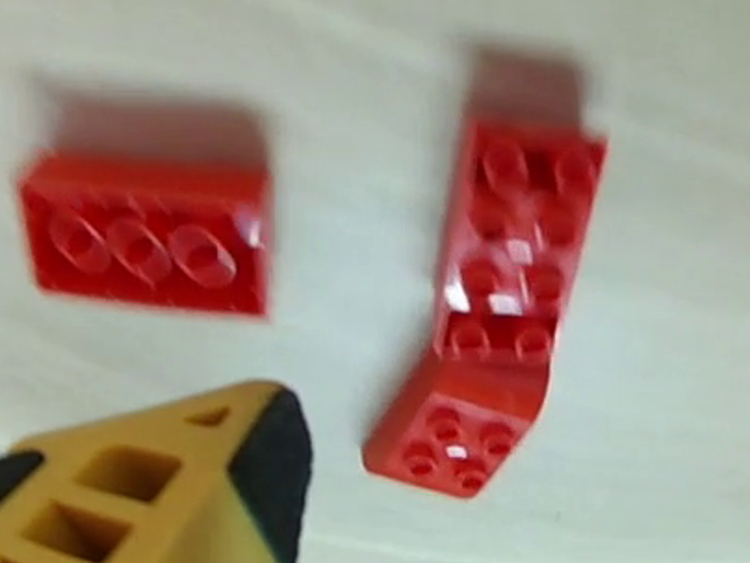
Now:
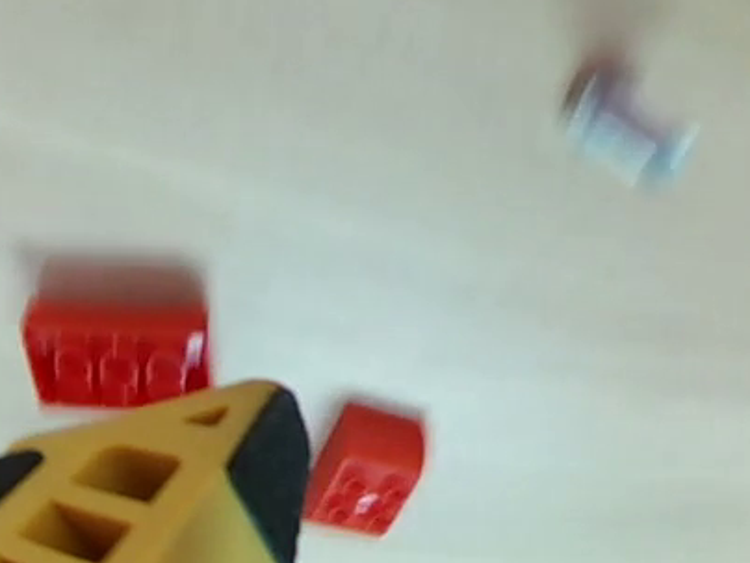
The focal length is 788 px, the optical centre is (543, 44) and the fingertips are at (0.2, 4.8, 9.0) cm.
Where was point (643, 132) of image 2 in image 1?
out of view
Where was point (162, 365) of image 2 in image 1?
[200, 243]
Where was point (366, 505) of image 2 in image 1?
[456, 458]
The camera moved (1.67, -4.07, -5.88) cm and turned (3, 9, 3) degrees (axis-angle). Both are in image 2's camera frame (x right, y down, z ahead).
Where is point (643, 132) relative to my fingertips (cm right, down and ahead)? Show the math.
In image 1: out of view, so can't triangulate
Depth ≈ 22.5 cm
Right of the camera = (x - centre x) · depth / focal length = (643 - 543) · 22.5 / 788 = 2.9 cm
Down from the camera = (y - centre y) · depth / focal length = (132 - 44) · 22.5 / 788 = 2.5 cm
From the fingertips = (right, down, depth) - fingertips = (2.9, 2.5, 22.5) - (0.2, 4.8, 9.0) = (2.7, -2.3, 13.5) cm
Between the fingers? no
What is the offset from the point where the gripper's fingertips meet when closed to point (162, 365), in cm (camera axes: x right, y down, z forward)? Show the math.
In image 1: (200, 243)
Lens distortion: too large to triangulate
Depth ≈ 20.5 cm
Right of the camera ≈ -11.8 cm
Down from the camera ≈ 9.9 cm
From the fingertips = (right, down, depth) - fingertips = (-11.8, 9.9, 20.5) - (0.2, 4.8, 9.0) = (-12.0, 5.1, 11.5) cm
Between the fingers? no
